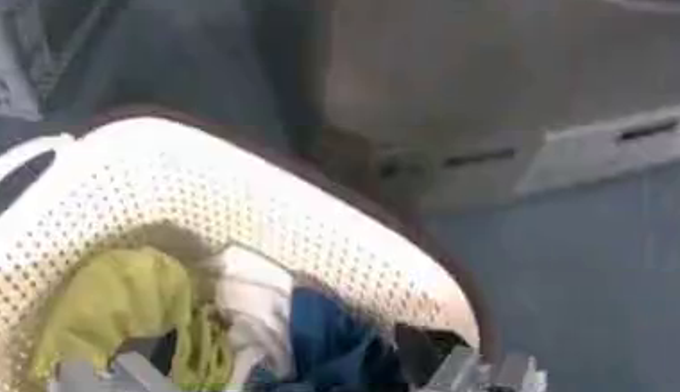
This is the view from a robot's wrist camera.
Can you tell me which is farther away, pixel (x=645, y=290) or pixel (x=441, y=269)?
pixel (x=645, y=290)
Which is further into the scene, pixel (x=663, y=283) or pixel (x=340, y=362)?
pixel (x=663, y=283)
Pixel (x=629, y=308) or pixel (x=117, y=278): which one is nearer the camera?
pixel (x=117, y=278)
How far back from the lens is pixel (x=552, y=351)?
~56.7cm
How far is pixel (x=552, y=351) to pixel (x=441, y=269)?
~21.5cm
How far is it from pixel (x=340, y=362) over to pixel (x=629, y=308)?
~29.0cm
